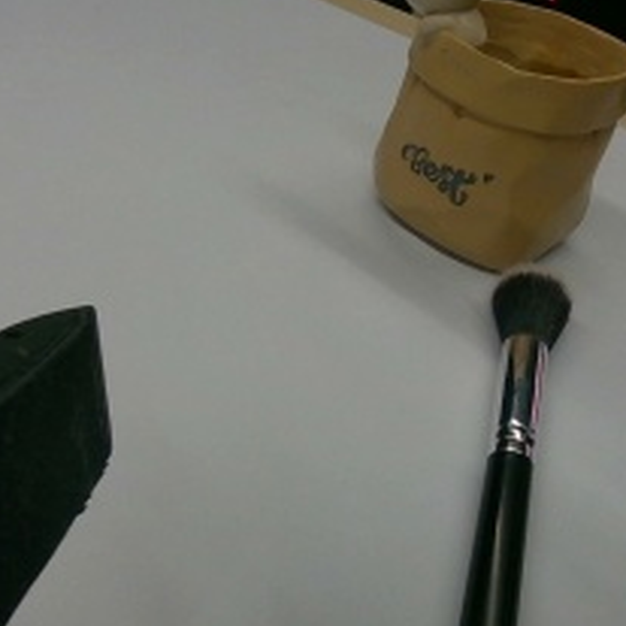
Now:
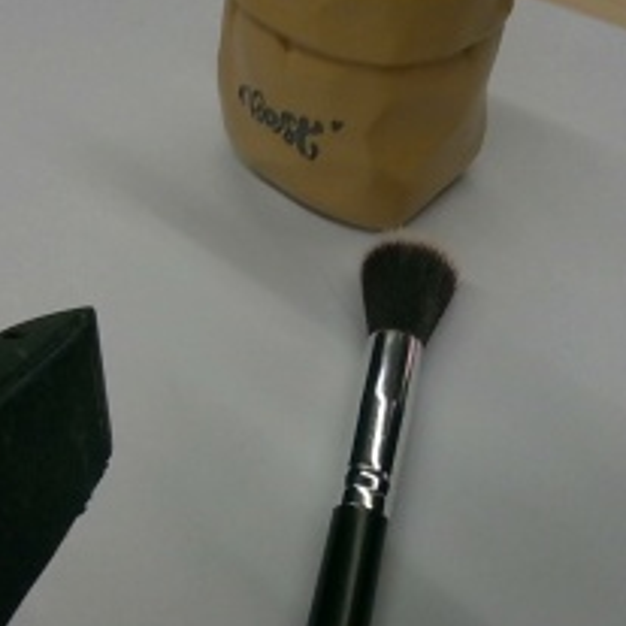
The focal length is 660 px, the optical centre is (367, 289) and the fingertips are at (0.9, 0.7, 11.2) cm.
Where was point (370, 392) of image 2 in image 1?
[512, 376]
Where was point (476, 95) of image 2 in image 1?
[590, 173]
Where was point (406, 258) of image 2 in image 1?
[536, 283]
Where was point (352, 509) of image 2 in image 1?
[505, 455]
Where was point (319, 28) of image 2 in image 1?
[492, 101]
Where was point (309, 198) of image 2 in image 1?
[447, 240]
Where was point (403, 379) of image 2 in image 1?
[536, 371]
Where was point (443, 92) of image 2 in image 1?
[573, 162]
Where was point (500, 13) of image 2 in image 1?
[619, 110]
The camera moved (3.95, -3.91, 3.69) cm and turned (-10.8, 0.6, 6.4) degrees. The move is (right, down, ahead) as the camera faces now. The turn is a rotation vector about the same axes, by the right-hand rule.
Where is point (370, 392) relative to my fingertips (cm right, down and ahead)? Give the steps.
In image 1: (512, 376)
Lens distortion: small
Without the rotation = (512, 376) rotated by (10.8, -0.6, -6.4) degrees = (506, 235)
Parallax in y = 235 − 392 = -157 px
Pixels from centre = 235 − 289 = -54 px
Depth = (focal length × move down − pixels from centre × move ahead) / parallax = (660 × (-3.91) − (-54) × 3.69) / (-157) = (-2580.6 − (-199.26)) / (-157) = -2381.34 / (-157) = 15.2 cm
Right of the camera = (x − centre x) × depth / focal length = (370 − 367) × 15.2 / 660 = 0.1 cm
Down from the camera = (y − centre y) × depth / focal length = (392 − 289) × 15.2 / 660 = 2.4 cm
From the fingertips = (right, down, depth) − fingertips = (0.1, 2.4, 15.2) − (0.9, 0.7, 11.2) = (-0.8, 1.7, 4.0) cm
Between the fingers? no
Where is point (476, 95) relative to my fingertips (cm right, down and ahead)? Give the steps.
In image 1: (590, 173)
Lens distortion: small
Without the rotation = (590, 173) rotated by (10.8, -0.6, -6.4) degrees = (573, 14)
Parallax in x = 573 − 476 = 97 px
Pixels from centre = 573 − 367 = 206 px
Depth = (focal length × move right − pixels from centre × move ahead) / parallax = (660 × 3.95 − 206 × 3.69) / 97 = (2607 − 760.14) / 97 = 1846.86 / 97 = 19.0 cm
Right of the camera = (x − centre x) × depth / focal length = (476 − 367) × 19.0 / 660 = 3.1 cm
Down from the camera = (y − centre y) × depth / focal length = (95 − 289) × 19.0 / 660 = -5.6 cm
From the fingertips = (right, down, depth) − fingertips = (3.1, -5.6, 19.0) − (0.9, 0.7, 11.2) = (2.2, -6.3, 7.8) cm
Between the fingers? no
